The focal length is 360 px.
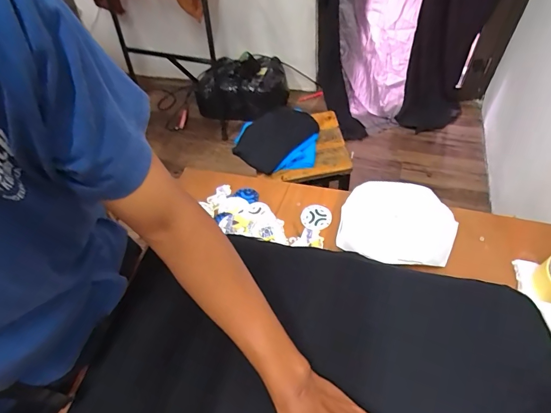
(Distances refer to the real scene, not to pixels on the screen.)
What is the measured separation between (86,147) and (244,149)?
3.094ft

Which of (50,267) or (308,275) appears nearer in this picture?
(50,267)

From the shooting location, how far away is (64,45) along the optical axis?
0.253m

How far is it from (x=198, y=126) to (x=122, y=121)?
6.106 ft

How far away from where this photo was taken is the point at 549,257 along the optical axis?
0.594 m

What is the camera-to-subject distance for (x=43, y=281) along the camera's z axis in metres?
0.364

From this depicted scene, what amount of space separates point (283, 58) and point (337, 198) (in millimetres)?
1505

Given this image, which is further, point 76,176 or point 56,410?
point 56,410

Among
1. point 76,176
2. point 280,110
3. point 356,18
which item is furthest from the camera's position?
point 356,18

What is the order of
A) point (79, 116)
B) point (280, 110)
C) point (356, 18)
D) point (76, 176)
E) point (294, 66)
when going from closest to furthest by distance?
point (79, 116), point (76, 176), point (280, 110), point (356, 18), point (294, 66)

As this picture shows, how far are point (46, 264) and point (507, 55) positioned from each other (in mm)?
2212

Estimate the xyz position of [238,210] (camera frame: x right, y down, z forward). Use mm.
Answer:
(-76, 8, 734)

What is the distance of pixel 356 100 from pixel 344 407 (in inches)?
70.48

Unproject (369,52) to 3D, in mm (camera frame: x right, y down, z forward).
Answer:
(475, -781, 1826)

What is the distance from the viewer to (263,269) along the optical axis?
55.6 centimetres

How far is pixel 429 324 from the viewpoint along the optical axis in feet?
1.531

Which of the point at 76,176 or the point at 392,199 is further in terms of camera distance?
the point at 392,199

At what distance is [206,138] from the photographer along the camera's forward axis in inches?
79.94

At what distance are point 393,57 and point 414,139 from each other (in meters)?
0.428

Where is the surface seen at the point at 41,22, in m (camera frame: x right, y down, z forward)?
(-0.150, -0.118, 0.232)

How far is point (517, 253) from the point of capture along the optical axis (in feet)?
2.066

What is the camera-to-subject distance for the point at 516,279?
0.608 m

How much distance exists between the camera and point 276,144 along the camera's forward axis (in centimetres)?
122.0
